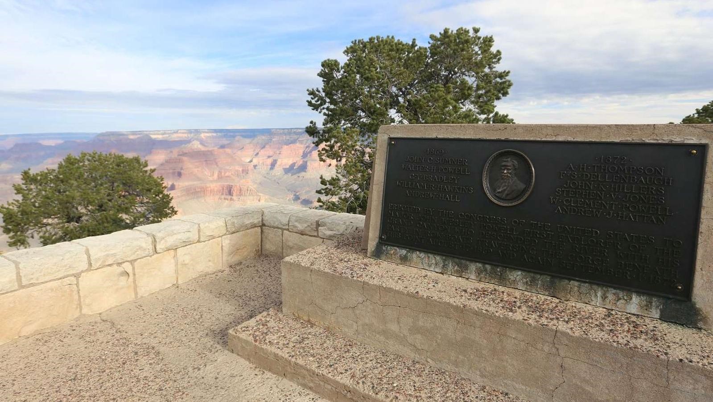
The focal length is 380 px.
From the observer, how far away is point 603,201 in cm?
255

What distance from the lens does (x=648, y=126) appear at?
8.07 feet

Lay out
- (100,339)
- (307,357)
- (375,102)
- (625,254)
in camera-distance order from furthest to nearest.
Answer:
(375,102)
(100,339)
(307,357)
(625,254)

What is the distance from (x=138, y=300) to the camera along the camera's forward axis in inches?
170

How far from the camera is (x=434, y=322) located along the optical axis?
2.75 m

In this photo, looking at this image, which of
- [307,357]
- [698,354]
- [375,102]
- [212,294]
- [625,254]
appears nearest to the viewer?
[698,354]

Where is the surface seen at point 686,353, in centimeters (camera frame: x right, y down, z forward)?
(182, 84, 208)

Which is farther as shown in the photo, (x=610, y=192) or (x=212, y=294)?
(x=212, y=294)

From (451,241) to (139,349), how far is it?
2928 mm

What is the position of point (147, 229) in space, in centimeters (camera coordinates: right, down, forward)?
(-256, 35, 462)

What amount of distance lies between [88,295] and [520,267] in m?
4.16

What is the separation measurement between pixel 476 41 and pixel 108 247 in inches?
570

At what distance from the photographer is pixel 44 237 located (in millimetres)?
14383

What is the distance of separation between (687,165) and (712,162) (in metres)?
0.12

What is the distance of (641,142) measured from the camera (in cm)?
246

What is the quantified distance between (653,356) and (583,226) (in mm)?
866

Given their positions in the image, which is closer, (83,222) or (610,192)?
(610,192)

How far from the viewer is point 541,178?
9.08 feet

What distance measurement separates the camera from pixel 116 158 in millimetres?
17172

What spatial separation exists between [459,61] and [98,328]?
14.5 meters

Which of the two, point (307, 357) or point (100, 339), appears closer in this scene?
point (307, 357)

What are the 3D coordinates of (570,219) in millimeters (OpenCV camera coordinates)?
(1510, 134, 2662)

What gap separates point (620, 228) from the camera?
250 cm
